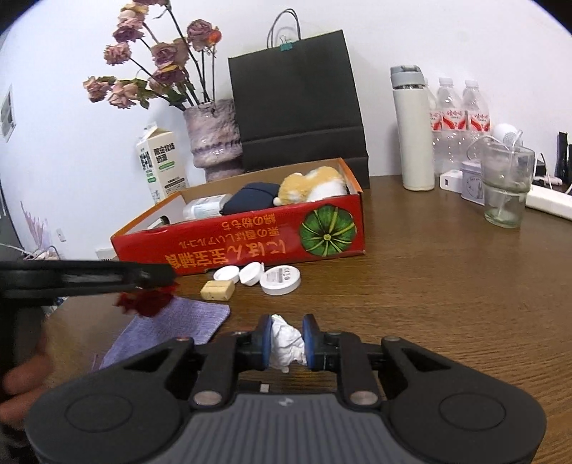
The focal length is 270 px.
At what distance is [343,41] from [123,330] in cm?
56.1

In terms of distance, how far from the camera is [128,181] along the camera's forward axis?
0.812 metres

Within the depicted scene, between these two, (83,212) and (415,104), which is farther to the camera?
(83,212)

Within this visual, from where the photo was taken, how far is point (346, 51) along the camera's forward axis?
36.6cm

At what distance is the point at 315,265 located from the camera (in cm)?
28.6

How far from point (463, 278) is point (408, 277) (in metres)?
0.057

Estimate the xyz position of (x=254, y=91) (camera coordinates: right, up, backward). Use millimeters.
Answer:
(-66, 337, -462)

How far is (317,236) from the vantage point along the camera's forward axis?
0.901ft

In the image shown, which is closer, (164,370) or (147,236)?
(164,370)

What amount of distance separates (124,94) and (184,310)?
1.607ft

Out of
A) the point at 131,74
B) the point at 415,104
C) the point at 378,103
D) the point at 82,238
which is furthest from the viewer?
the point at 82,238

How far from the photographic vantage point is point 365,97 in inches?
19.73

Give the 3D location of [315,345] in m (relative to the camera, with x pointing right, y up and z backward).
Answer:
(0.011, -0.034, -0.097)

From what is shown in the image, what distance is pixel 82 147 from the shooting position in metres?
0.789

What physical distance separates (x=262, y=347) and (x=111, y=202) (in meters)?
1.091

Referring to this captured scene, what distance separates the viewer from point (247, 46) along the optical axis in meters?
0.488

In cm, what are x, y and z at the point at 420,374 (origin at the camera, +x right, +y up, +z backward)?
(3.7, -3.3, -6.2)

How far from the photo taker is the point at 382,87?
47.7cm

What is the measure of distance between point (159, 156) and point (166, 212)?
15.5 cm

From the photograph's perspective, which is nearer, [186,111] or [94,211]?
[186,111]

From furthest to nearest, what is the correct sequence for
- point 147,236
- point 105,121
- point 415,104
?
point 105,121, point 415,104, point 147,236

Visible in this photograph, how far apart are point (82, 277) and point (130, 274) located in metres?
0.031

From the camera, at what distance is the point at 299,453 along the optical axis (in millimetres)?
39
